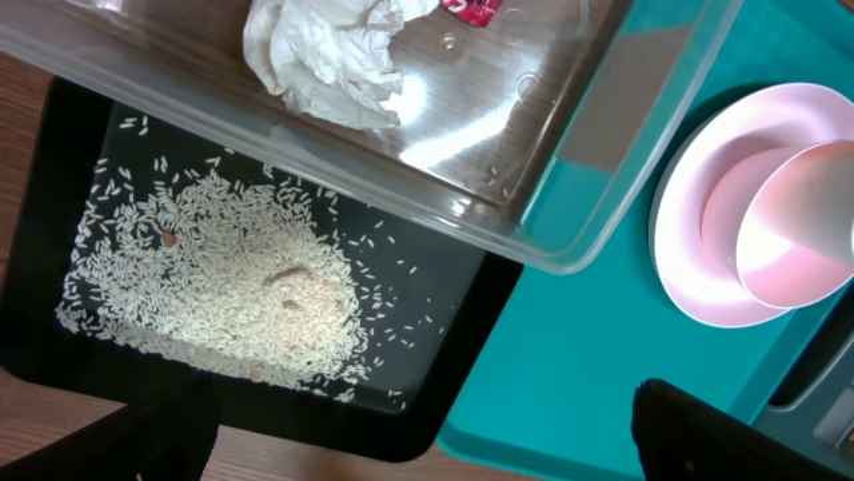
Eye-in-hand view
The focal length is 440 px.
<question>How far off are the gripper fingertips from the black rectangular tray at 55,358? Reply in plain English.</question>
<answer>Measured from the fingertips, the black rectangular tray at 55,358 is 300 mm away.</answer>
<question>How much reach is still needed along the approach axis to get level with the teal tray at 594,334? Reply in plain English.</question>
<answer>The remaining forward travel before the fingers are even with the teal tray at 594,334 is 212 mm.</answer>
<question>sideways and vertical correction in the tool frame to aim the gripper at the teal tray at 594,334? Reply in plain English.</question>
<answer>To line the gripper up with the teal tray at 594,334 in its own frame, it should move 135 mm to the right and 150 mm down.</answer>
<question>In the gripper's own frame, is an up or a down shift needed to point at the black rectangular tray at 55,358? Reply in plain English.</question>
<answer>In the gripper frame, pointing straight at the black rectangular tray at 55,358 requires the gripper to move down.</answer>
